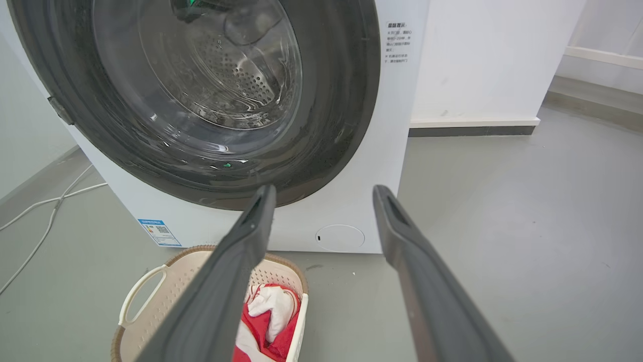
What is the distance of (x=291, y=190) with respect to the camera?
44.3 centimetres

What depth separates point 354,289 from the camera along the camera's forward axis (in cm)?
58.5

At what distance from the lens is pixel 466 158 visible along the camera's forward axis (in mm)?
917

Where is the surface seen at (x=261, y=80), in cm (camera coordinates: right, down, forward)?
(-9.5, -16.3, 41.2)

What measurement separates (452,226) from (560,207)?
33.7cm

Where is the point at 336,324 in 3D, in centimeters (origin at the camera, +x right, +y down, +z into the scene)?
(3.7, 31.1, 53.0)

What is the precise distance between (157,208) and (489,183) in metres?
0.96

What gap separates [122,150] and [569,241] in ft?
3.41

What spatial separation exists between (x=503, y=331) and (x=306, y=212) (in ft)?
1.52

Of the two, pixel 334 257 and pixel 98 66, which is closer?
pixel 98 66

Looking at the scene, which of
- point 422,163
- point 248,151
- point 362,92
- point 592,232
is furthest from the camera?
point 422,163

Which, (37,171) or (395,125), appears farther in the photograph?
(37,171)

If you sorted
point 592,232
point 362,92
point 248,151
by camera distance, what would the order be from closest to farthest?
point 362,92 → point 248,151 → point 592,232

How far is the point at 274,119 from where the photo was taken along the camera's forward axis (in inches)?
16.62

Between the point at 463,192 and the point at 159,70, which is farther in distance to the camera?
the point at 463,192

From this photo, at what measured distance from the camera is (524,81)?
856mm

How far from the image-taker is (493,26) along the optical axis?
764mm

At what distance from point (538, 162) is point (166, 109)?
1135 mm

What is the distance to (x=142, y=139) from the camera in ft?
1.41

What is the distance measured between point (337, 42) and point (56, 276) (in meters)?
0.99

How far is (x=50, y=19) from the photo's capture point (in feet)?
1.01

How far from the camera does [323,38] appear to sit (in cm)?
29.3

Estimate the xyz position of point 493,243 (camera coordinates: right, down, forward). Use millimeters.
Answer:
(456, 168, 640)
